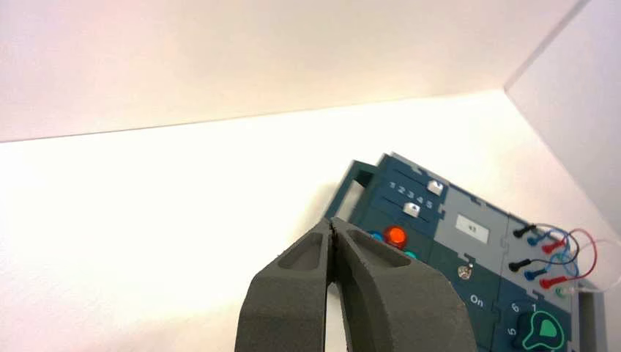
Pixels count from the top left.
Which sits in front relative to the camera, pixel (254, 339) or pixel (183, 50)? Answer: Between pixel (254, 339) and pixel (183, 50), the lens is nearest to pixel (254, 339).
Need to know the nearer one: pixel (282, 315) or pixel (384, 207). Answer: For pixel (282, 315) versus pixel (384, 207), closer to the camera is pixel (282, 315).
Can you tell if pixel (179, 203) is more than 20 cm away from the camera? (yes/no) Answer: Yes
